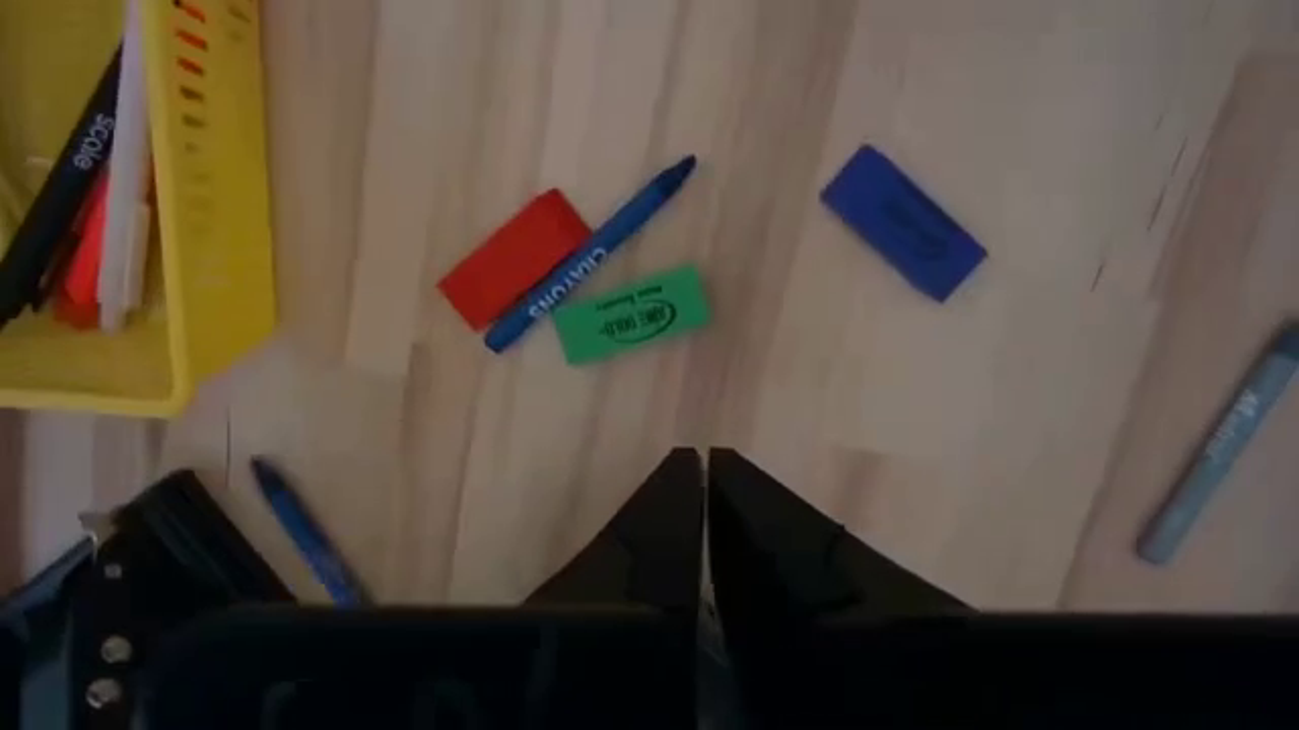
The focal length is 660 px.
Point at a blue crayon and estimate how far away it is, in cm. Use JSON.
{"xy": [656, 193], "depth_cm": 20.2}
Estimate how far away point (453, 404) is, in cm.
22.3
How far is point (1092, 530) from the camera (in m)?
0.216
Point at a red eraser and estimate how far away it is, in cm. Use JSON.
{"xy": [542, 234], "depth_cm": 20.6}
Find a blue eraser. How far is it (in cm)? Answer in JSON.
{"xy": [885, 209], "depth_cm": 19.8}
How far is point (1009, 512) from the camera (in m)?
0.217
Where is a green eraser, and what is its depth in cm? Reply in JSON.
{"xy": [611, 323], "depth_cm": 21.0}
